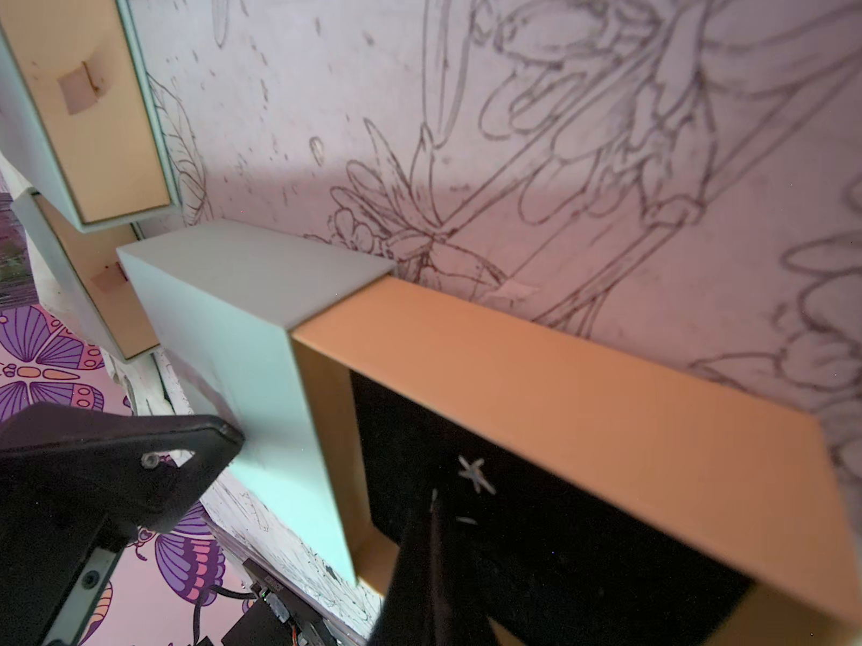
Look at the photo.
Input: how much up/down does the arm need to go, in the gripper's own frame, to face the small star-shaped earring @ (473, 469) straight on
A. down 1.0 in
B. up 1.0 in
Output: B
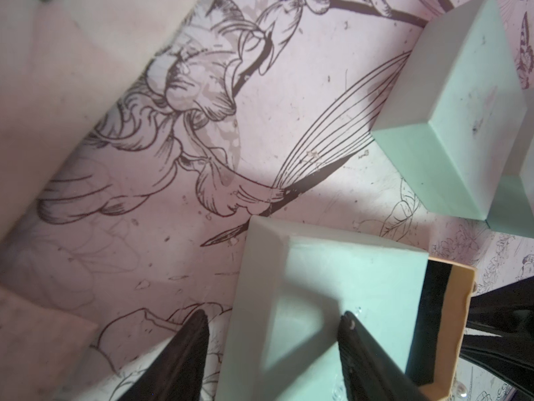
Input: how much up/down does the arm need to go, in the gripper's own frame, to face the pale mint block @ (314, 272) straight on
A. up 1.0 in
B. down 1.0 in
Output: A
